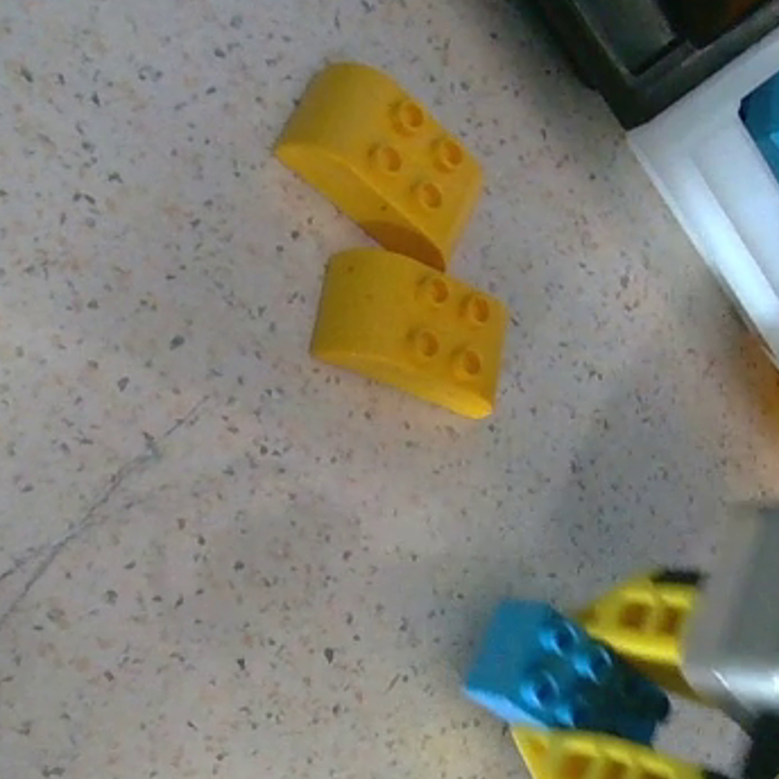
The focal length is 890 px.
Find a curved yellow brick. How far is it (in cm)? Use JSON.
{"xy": [358, 139], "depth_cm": 24.0}
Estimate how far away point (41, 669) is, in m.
0.211
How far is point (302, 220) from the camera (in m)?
0.252
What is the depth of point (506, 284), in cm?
29.1
